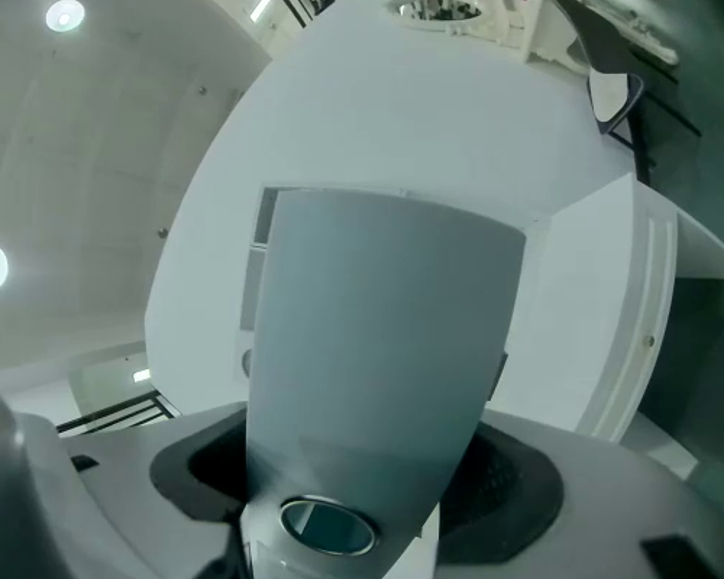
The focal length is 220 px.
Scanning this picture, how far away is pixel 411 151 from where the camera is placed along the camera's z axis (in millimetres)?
829

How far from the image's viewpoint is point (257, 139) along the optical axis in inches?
44.47

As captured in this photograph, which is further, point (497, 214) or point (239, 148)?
point (239, 148)

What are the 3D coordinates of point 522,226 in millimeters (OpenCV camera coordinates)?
(582, -230, 693)

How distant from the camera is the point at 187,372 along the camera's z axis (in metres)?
1.42

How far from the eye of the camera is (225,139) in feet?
4.14

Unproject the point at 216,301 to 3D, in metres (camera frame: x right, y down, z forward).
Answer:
(-0.954, 0.077, 1.260)

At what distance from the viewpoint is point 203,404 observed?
1375mm

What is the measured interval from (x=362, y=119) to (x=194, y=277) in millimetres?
1485

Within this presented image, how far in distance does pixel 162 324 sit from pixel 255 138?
5.770 ft

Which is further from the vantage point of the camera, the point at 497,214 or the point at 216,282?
the point at 216,282

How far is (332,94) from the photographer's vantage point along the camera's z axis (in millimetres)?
962

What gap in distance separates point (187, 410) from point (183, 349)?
24.59 inches

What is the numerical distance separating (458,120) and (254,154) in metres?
1.13

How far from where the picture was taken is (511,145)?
68.2 centimetres

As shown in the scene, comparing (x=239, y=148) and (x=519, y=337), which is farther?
(x=239, y=148)

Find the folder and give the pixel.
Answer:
(374,359)

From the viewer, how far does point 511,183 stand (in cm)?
69.8
